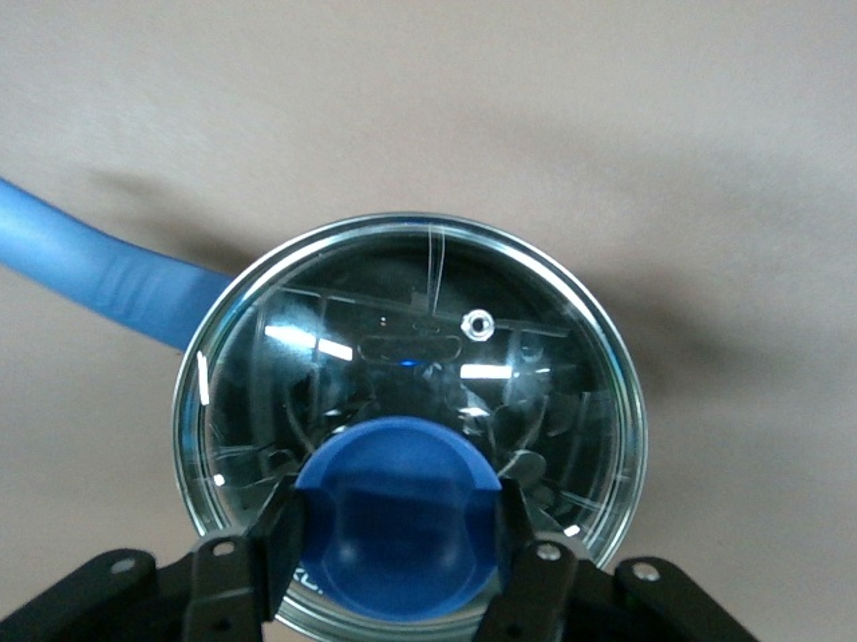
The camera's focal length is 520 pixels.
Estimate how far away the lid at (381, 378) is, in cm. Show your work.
Actual size ≈ 16.1 cm
Edge pixels: (184, 363), (641, 399)
Apparent size = √((641 − 184)² + (399 − 363)²) = 458 px
Distance = focal length × actual size ÷ apparent size = 520 × 16.1 ÷ 458 = 18.3 cm
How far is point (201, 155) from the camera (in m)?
0.279
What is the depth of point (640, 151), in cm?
27.9
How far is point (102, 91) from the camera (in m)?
0.273
